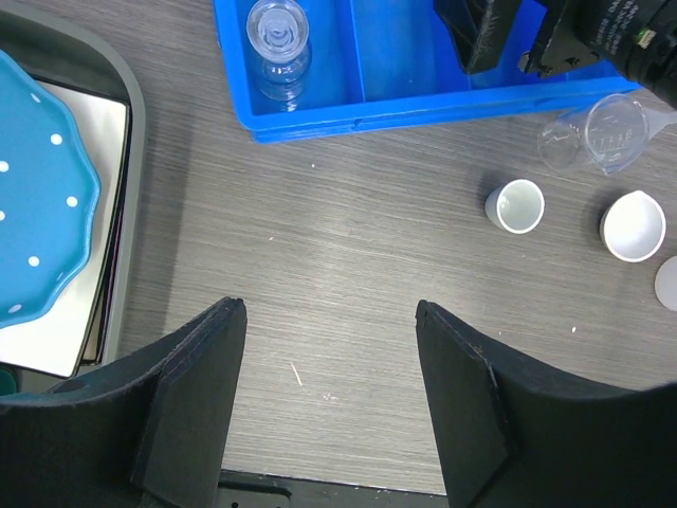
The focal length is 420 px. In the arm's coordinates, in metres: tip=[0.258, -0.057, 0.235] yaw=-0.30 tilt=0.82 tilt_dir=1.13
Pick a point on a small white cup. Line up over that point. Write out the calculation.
Small white cup: pixel (515, 206)
Where the gripper would land: (295, 260)
Error right in the image: about 0.199 m
Error up in the image: about 0.048 m
Image right, in the arm's axes = (cos(yaw), sin(yaw)) = (cos(-0.30), sin(-0.30)) = (0.955, -0.296)
Image up, in the arm's axes = (-sin(yaw), cos(yaw)) = (0.296, 0.955)
Move = error right * image right + error up * image up = 0.199 * (0.955, -0.296) + 0.048 * (0.296, 0.955) = (0.204, -0.013) m
New position = tip + move = (0.258, -0.057) + (0.204, -0.013) = (0.462, -0.070) m
Length of the move = sqrt(0.204^2 + (-0.013)^2) = 0.204 m
Lined up to begin with (within 0.02 m)? 0.204 >= 0.02, so no
